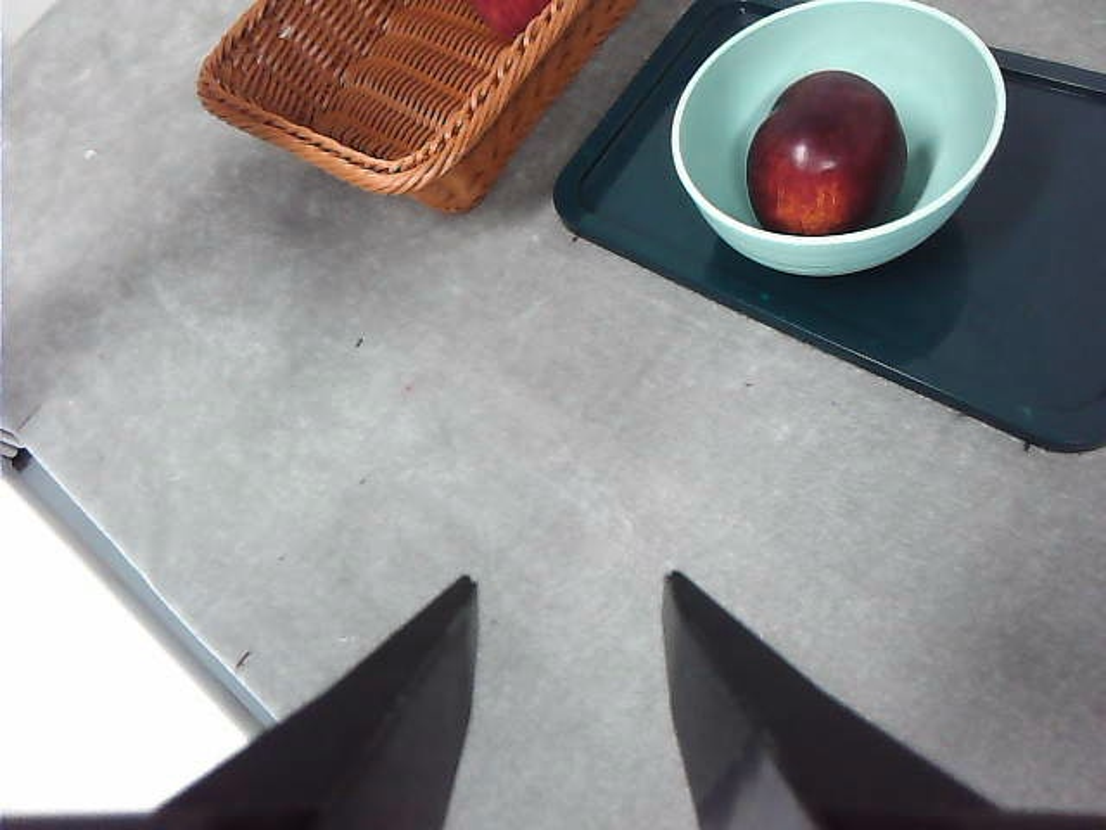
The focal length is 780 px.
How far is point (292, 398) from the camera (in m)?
0.396
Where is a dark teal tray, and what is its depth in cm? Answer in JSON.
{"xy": [985, 320], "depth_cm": 30.4}
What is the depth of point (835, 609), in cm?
28.1
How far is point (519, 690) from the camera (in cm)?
30.2
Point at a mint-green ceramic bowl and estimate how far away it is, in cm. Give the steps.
Pixel: (930, 64)
Edge pixels: (707, 219), (979, 38)
Apparent size = sqrt((979 - 707)**2 + (219 - 38)**2) = 327 px
Physical size ~ 11.8 cm
Distance from the camera = focal length * physical size / apparent size = 780 * 11.8 / 327 = 28.1 cm
